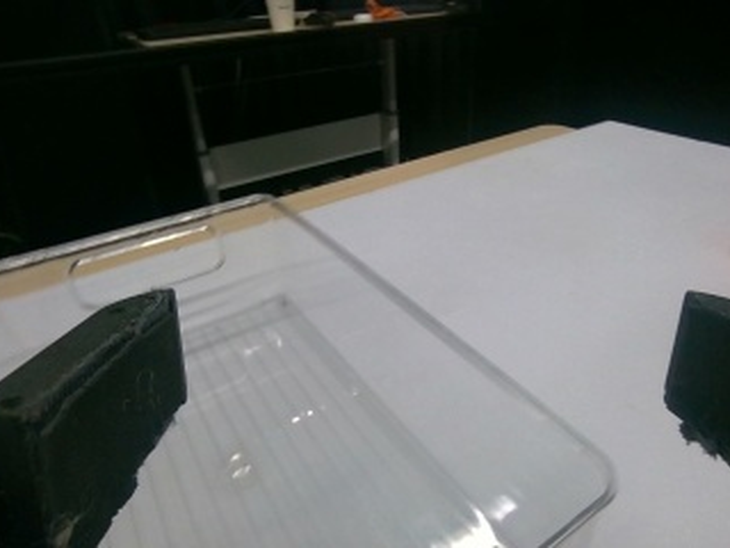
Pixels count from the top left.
- What depth would a depth sensor at the camera report for the spot at pixel (96, 183) in mm? Answer in JSON.
- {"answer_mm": 1332}
- Calculate the distance from the spot at pixel (60, 74) to the spot at pixel (658, 313). Report lengths in mm. Answer in JSON.
- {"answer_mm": 1104}
- Tell me the distance from the viewpoint to the spot at pixel (60, 74). Report lengths in mm. Answer in JSON.
- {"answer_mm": 971}
- Report the depth value at the spot at pixel (101, 375). Report lengths in mm. Answer in JSON.
- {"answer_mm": 63}
- What's nearer the camera in this picture, the spot at pixel (658, 313) or the spot at pixel (393, 355)? Answer in JSON.
- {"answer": "spot at pixel (393, 355)"}
- Quick sanity check: the spot at pixel (432, 78) more than 1000 millimeters out from the camera? Answer in JSON.
- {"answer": true}
